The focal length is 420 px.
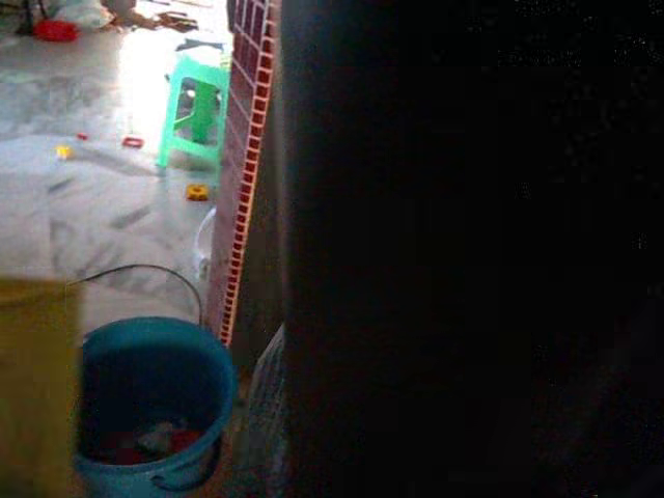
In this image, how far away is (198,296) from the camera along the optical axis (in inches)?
42.57

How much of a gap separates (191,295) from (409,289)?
43.31 inches

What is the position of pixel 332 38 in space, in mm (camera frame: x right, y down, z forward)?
(0, -24, 48)

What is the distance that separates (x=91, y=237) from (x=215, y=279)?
1.817ft

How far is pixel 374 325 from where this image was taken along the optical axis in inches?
2.37

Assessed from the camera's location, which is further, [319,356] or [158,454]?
[158,454]

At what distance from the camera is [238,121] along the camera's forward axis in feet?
2.040

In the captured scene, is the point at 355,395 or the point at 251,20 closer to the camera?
the point at 355,395

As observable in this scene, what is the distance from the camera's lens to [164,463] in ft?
1.746

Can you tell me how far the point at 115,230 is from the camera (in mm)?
1213

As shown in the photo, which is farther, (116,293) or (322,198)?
(116,293)

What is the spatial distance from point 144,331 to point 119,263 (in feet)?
1.636

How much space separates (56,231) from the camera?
45.62 inches

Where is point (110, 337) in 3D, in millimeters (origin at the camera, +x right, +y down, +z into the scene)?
(-354, 145, 672)

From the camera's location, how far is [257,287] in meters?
0.748

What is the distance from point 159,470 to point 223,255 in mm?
353

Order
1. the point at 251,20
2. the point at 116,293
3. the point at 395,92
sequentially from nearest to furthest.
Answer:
the point at 395,92 < the point at 251,20 < the point at 116,293

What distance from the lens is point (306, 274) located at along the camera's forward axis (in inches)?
2.29

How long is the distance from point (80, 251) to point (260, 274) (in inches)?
26.37

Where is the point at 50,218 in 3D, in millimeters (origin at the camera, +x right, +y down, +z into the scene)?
(-799, -79, 1195)

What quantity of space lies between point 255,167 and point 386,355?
0.558 metres

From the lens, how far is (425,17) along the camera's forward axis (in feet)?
0.157

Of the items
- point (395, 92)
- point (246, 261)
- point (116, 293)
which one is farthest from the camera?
point (116, 293)
